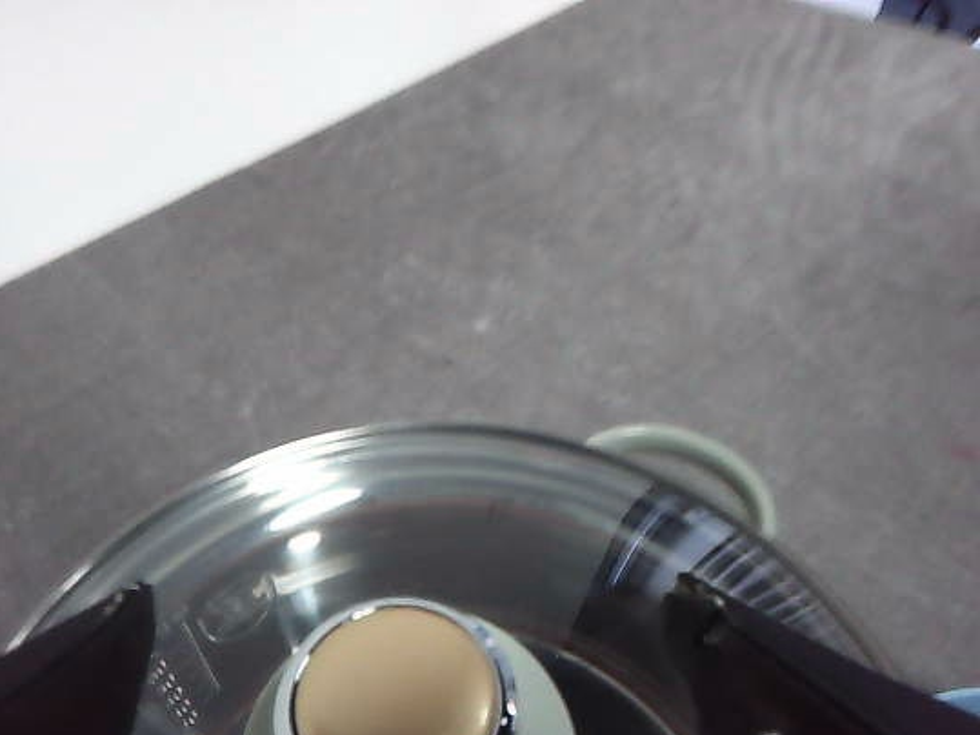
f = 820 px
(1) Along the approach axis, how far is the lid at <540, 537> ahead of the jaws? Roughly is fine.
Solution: Looks like 13 cm.
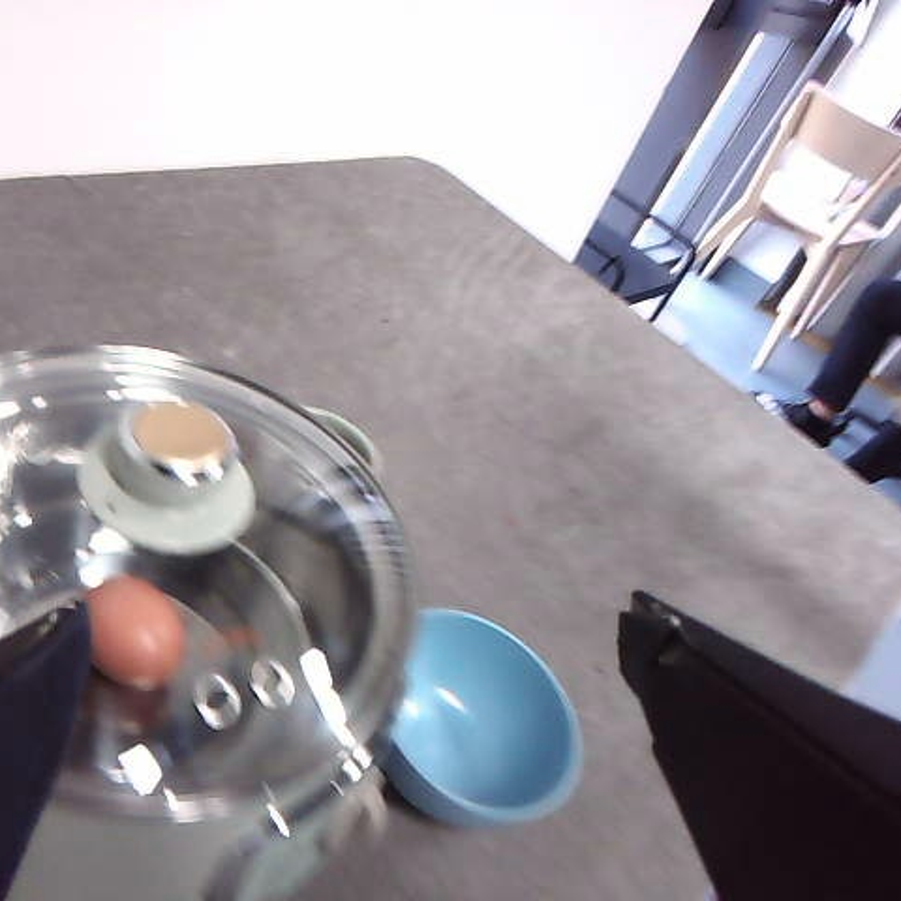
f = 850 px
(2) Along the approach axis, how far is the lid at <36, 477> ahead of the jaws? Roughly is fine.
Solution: Looks like 26 cm.
